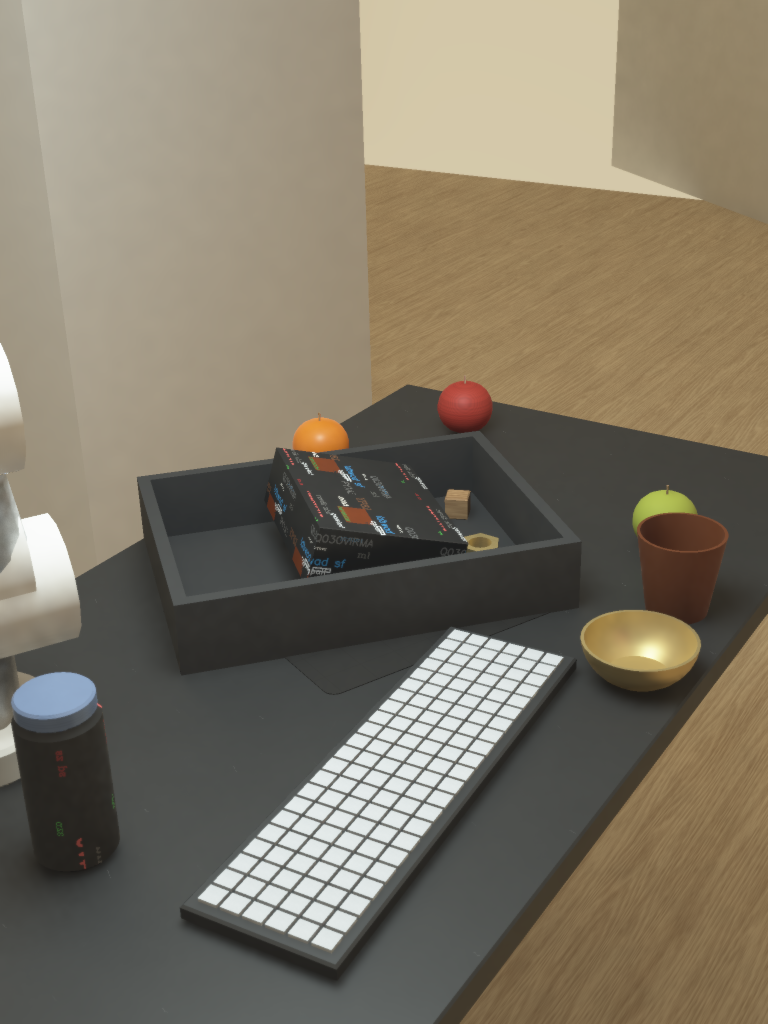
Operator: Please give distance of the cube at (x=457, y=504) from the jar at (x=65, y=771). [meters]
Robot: 0.66m
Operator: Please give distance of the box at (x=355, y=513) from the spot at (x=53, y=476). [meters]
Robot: 1.04m
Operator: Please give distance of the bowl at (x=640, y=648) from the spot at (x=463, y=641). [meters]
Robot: 0.17m
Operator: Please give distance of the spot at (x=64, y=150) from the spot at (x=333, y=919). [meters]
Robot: 1.42m
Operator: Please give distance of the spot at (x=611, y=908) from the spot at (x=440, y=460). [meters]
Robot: 0.74m
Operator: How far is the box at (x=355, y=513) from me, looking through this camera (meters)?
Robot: 1.35m
